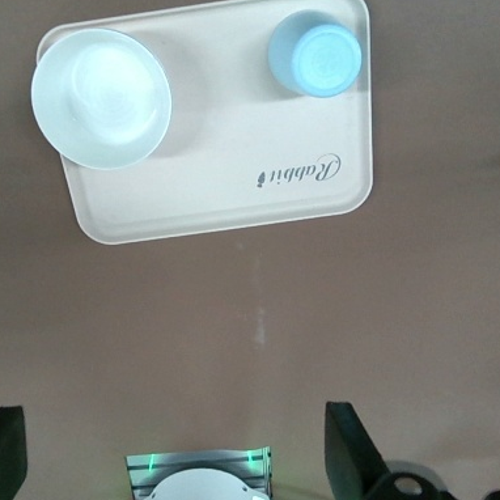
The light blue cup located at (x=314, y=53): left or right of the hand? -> right
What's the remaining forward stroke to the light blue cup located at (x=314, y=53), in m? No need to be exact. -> 0.25
